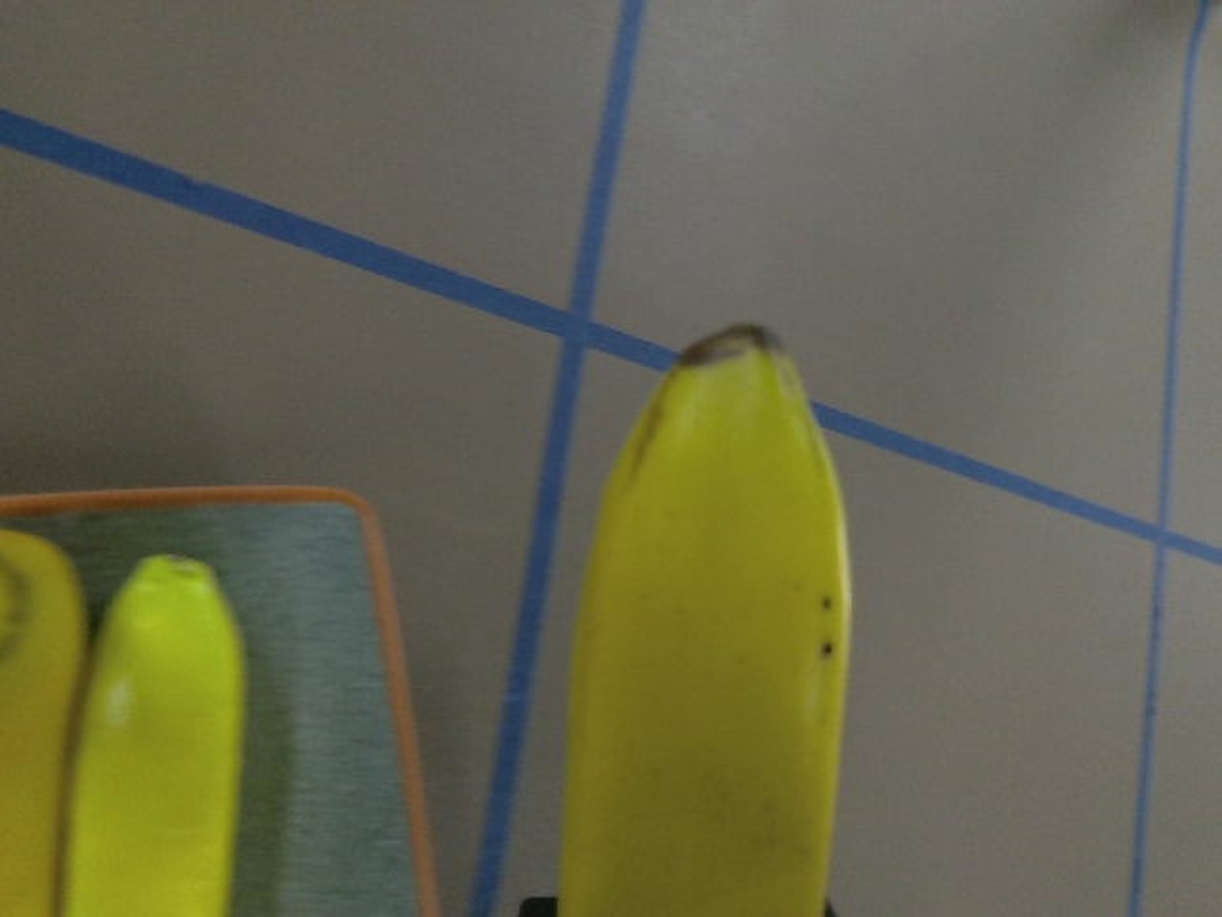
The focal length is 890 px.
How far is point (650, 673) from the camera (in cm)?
10.3
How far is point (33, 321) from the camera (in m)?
0.248
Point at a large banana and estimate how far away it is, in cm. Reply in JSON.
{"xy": [711, 658], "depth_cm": 10.1}
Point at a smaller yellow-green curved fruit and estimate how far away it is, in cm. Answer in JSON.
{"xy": [159, 759], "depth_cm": 19.6}
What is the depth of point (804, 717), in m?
0.106
